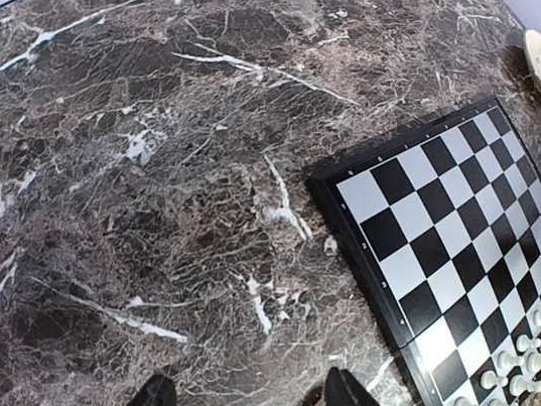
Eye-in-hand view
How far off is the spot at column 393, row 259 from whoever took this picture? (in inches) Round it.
10 inches

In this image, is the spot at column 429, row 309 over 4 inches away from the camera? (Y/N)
Y

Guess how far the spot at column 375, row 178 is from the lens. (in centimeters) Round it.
26 centimeters

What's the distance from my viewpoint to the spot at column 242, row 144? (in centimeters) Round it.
26 centimeters

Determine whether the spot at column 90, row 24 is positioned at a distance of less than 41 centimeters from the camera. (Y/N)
Y

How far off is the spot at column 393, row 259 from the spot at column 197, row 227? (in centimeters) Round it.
14 centimeters

